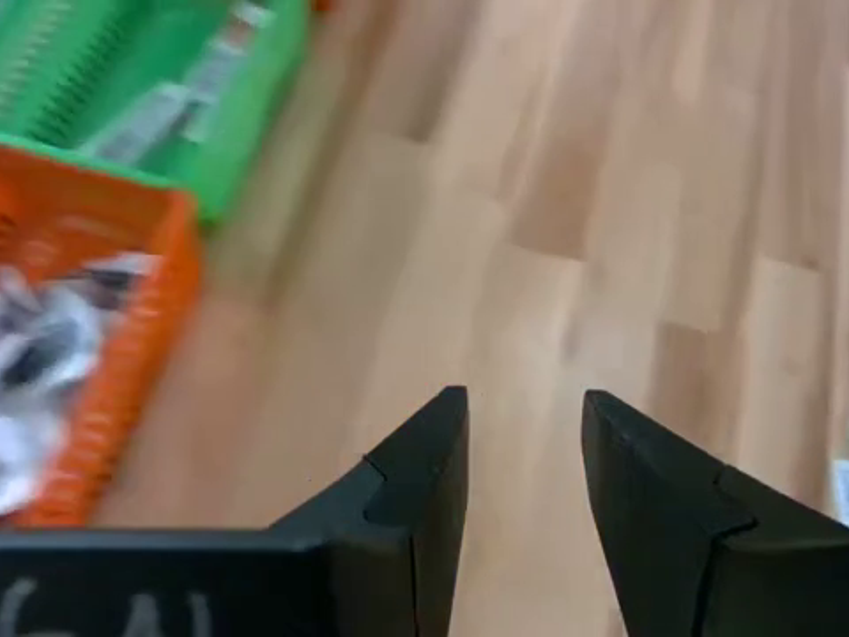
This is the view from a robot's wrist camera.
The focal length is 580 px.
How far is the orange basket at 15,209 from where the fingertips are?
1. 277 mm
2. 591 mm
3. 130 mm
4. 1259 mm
1. 277 mm
